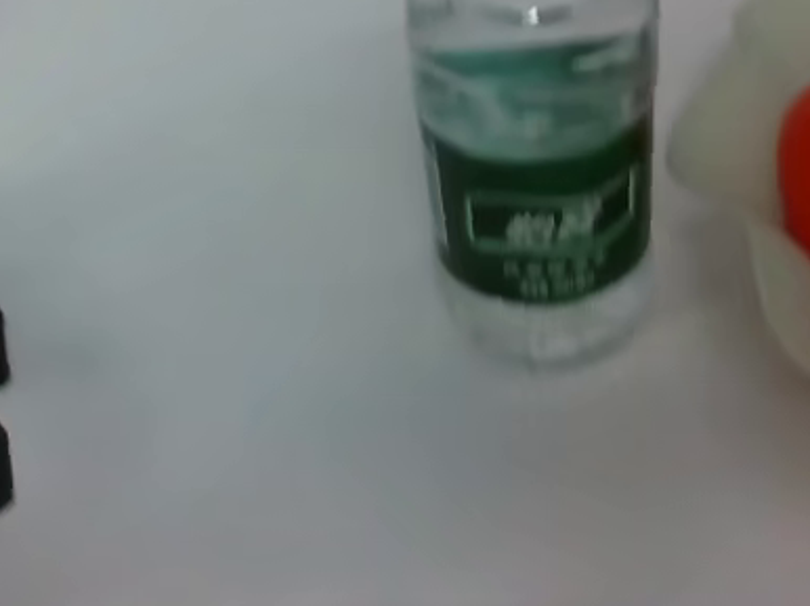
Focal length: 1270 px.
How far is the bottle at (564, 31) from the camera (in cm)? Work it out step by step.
Real size ≈ 5.7 cm
Opposite edges: (408, 31), (655, 31)
Size in the image = 655 - 408 = 247 px
Distance = focal length · real size / size in the image = 1270 · 5.7 / 247 = 29.3 cm
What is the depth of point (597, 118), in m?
0.297
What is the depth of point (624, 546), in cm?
31.1
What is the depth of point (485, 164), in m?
0.309
